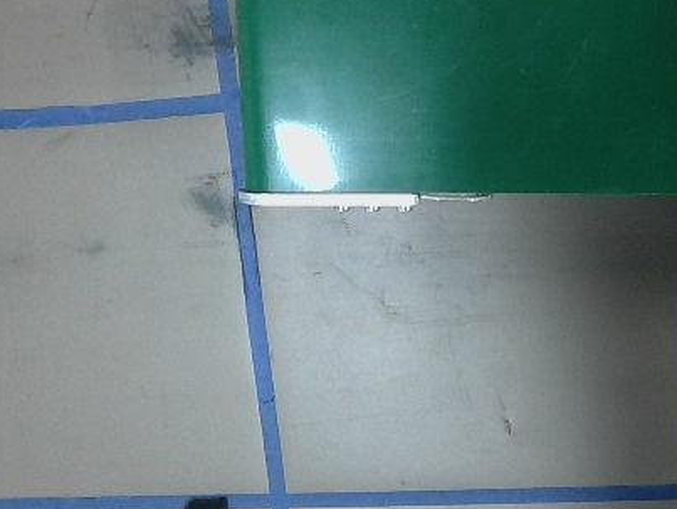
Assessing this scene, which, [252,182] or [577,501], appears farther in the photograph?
[577,501]

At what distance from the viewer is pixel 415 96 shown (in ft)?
1.099

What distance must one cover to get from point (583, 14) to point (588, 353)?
0.193 m

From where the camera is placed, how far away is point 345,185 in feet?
1.144

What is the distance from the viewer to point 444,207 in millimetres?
417

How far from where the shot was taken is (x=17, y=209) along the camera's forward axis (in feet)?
1.492

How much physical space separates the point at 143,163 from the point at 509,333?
223 millimetres

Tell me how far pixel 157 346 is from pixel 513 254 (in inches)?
8.34

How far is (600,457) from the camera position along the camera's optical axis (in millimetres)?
439

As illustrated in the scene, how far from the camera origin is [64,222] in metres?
0.452

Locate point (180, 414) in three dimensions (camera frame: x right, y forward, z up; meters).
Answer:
(-0.093, 0.473, -0.094)

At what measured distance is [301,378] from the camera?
0.455m

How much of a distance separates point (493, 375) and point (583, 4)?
212 mm

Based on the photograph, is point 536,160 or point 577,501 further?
point 577,501

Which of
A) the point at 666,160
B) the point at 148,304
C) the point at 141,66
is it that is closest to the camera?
the point at 666,160

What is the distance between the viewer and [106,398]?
0.477m

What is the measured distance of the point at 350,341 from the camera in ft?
1.458

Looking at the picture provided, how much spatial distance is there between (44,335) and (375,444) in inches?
8.03

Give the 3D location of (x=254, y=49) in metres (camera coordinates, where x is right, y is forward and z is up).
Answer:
(-0.037, 0.341, 0.090)

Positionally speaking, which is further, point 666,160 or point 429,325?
point 429,325

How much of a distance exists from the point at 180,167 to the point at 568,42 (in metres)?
0.220

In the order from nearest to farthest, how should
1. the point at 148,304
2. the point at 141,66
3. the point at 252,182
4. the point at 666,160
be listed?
1. the point at 666,160
2. the point at 252,182
3. the point at 141,66
4. the point at 148,304

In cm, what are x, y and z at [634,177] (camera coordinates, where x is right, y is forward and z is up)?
(12.8, 32.8, 3.4)
